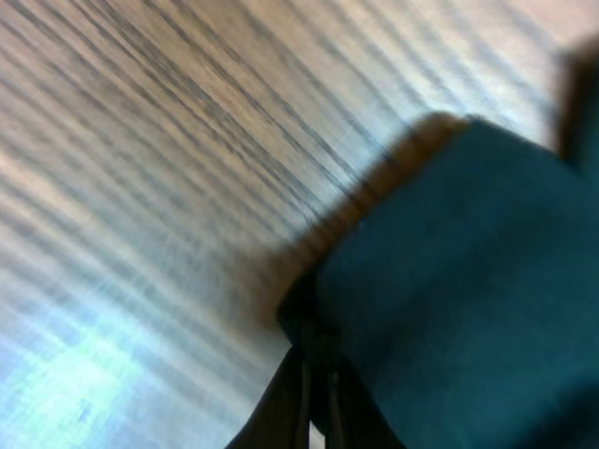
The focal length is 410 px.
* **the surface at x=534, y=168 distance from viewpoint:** 10 cm
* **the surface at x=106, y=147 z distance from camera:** 10 cm
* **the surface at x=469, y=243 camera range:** 11 cm
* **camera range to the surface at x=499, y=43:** 10 cm
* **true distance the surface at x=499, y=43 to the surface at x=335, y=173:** 5 cm
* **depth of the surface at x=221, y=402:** 11 cm
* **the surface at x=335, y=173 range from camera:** 10 cm
